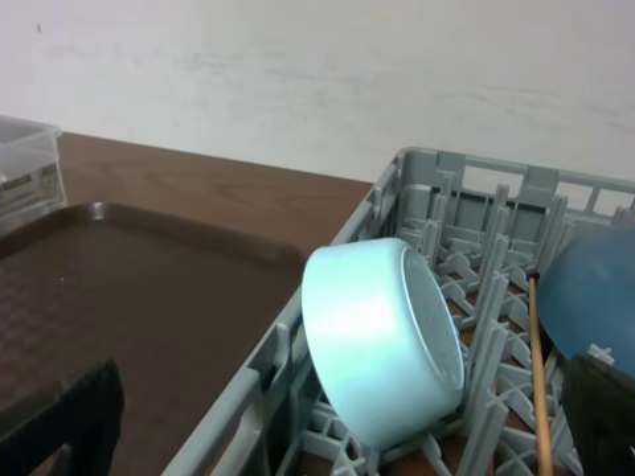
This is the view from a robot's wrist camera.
which of pixel (482,40) and pixel (418,456) does the camera see from farther away
Answer: pixel (482,40)
Tell me how far into the scene pixel (255,115) sits, measured from the camera. I need it in centimetres. No need to be exact.
Answer: 64
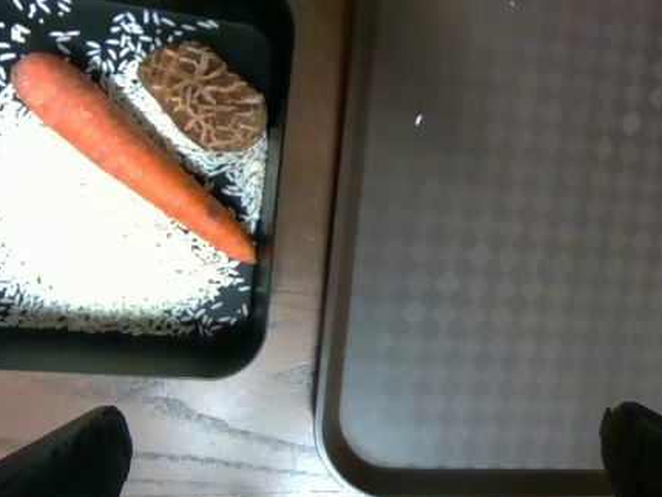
which of pixel (101,135) and pixel (446,289) does the camera see from farther away
Answer: pixel (446,289)
Tell me how far into the scene pixel (530,204) sits, measured from the camera. I need it in centimetres. No need to be exact.
Answer: 29
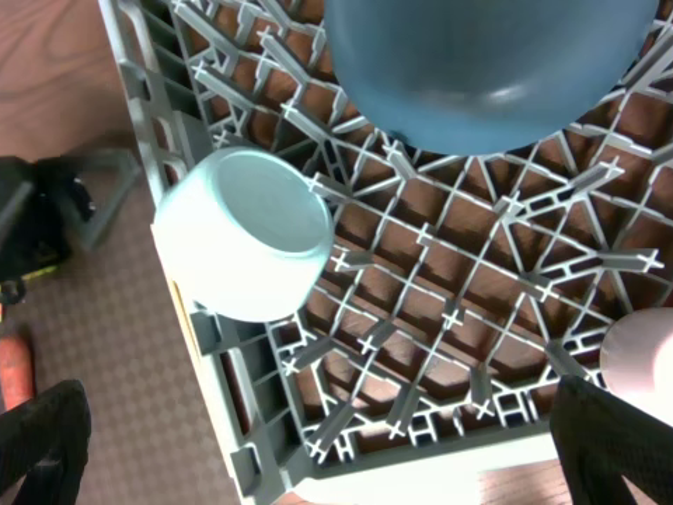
which of pixel (494,121) and pixel (634,289) does the camera see from farther away
Answer: pixel (634,289)
Tell me how far into the scene pixel (662,79) sits, measured from the camera. I need it in centimetres. No need to be exact.
Answer: 30
